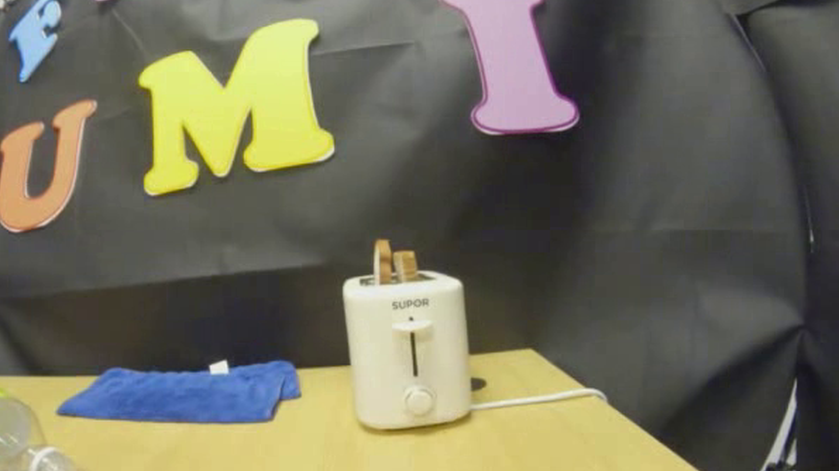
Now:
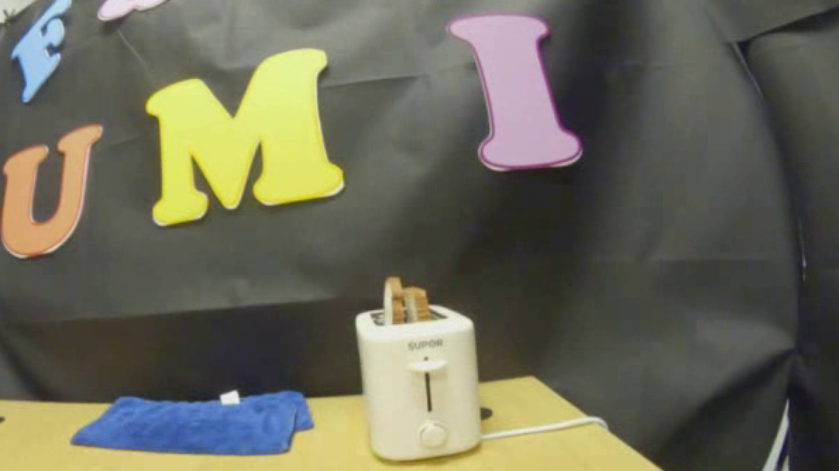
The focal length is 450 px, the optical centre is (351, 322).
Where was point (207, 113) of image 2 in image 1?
[199, 84]
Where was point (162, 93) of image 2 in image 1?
[155, 67]
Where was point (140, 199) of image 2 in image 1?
[132, 170]
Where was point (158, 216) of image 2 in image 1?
[149, 186]
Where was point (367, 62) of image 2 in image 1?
[358, 31]
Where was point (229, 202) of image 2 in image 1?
[219, 169]
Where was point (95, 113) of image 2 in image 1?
[89, 89]
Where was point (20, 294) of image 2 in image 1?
[14, 267]
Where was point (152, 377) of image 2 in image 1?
[142, 348]
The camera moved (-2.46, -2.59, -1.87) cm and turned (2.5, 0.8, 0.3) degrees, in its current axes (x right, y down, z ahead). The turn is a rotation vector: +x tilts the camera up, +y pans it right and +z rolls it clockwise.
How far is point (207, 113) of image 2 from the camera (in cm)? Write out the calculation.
Same point in image 1: (199, 84)
Lens distortion: too large to triangulate
Depth by eye: about 70.0 cm
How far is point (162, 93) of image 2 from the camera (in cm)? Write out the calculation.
Same point in image 1: (155, 67)
Lens distortion: too large to triangulate
Depth by eye: about 71.5 cm
